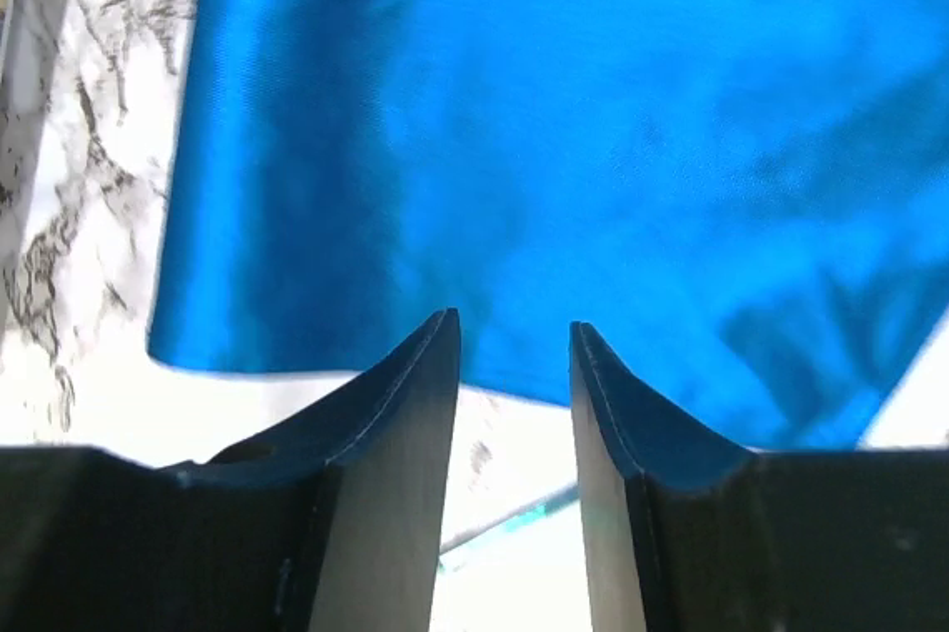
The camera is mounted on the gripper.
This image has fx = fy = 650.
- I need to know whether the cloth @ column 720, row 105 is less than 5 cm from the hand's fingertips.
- no
